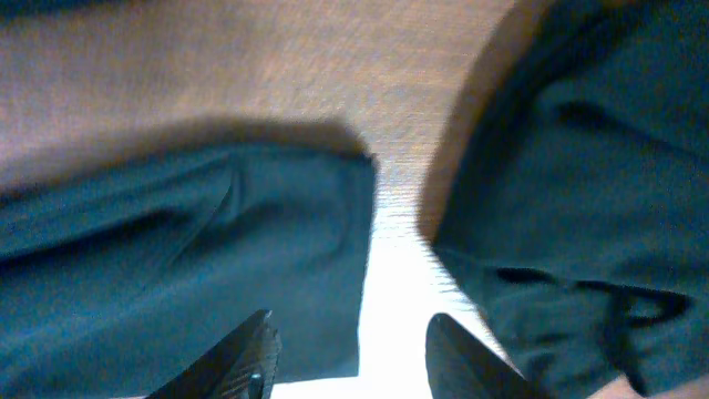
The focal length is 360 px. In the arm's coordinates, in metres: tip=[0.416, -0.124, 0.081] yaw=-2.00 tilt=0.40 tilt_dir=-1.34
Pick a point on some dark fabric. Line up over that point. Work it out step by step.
Dark fabric: at (572, 239)
Spot straight below the gripper: (295, 239)
Offset right in the image: about 0.123 m
Offset up in the image: about 0.002 m
Image right, in the arm's axes = (cos(yaw), sin(yaw)) = (cos(-2.00), sin(-2.00)) = (-0.416, -0.909)
Image up, in the arm's axes = (-sin(yaw), cos(yaw)) = (0.909, -0.416)
Move = offset right * image right + offset up * image up = 0.123 * (-0.416, -0.909) + 0.002 * (0.909, -0.416) = (-0.049, -0.113) m
Goal = tip + move = (0.416, -0.124) + (-0.049, -0.113) = (0.367, -0.237) m
Length of the move = sqrt((-0.049)^2 + (-0.113)^2) = 0.123 m
Already lined up (within 0.02 m)? 0.123 >= 0.02, so no
